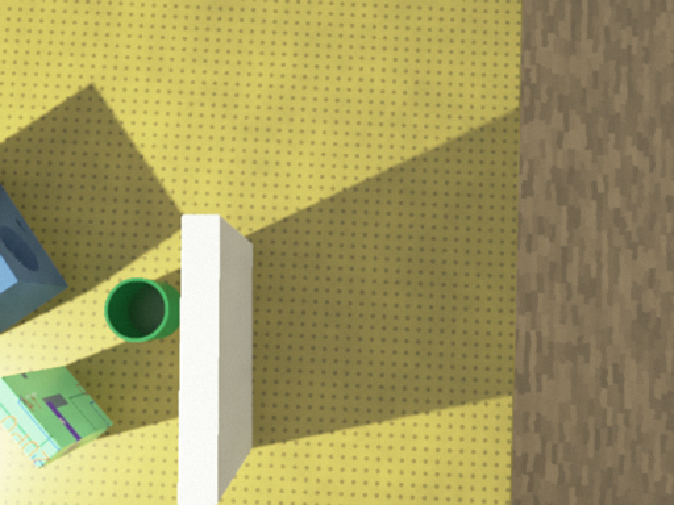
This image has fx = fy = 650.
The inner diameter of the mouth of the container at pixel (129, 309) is 0.041 metres.
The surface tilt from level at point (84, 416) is 90°.
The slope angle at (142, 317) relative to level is 0°.
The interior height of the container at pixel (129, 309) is 0.047 metres.
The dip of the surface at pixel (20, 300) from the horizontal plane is 90°.
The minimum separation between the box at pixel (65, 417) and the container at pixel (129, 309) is 0.058 metres.
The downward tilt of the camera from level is 84°.
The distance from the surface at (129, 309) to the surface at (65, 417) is 0.097 metres.
